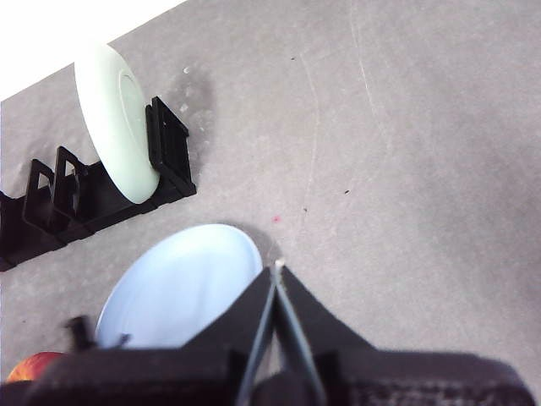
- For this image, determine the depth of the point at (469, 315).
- 34.2 cm
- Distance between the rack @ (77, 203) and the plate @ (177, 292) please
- 21.3 cm
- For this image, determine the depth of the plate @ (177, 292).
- 45.8 cm
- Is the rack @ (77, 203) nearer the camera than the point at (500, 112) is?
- No
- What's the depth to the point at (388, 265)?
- 38.6 cm
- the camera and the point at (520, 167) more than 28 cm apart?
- Yes
